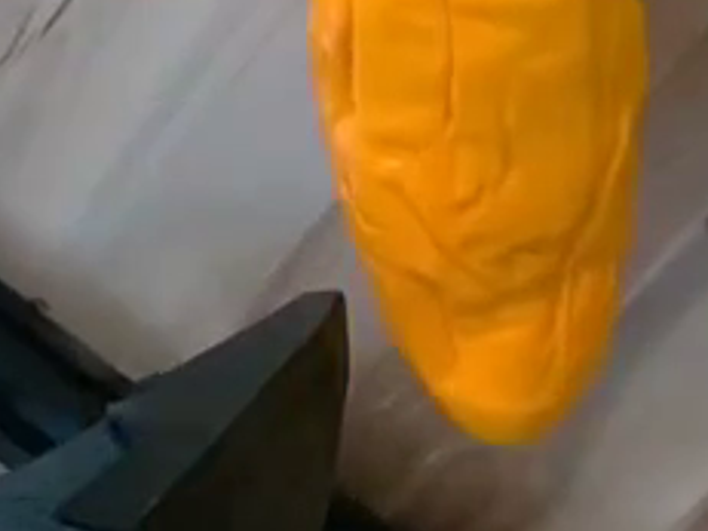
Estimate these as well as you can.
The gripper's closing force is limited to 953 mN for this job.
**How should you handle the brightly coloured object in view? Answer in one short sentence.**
Grip it gently around its sides, as its wrinkled surface may be soft and could be squashed.

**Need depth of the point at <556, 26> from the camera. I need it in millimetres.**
The photo places the point at <556, 26> at a depth of 127 mm.

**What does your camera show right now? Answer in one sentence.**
A bright orange-yellow, wrinkled item with a rounded, tapering end is seen over a greyish streaked surface, with a dark gripper finger at the lower left.

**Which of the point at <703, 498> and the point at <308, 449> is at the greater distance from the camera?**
Out of the point at <703, 498> and the point at <308, 449>, the one further from the camera is the point at <703, 498>.

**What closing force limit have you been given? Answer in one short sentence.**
The closing force limit is 953 mN.

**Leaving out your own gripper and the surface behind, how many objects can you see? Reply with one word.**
One

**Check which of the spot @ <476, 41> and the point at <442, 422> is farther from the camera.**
Seen from the camera, of the spot @ <476, 41> and the point at <442, 422> the further one is the point at <442, 422>.

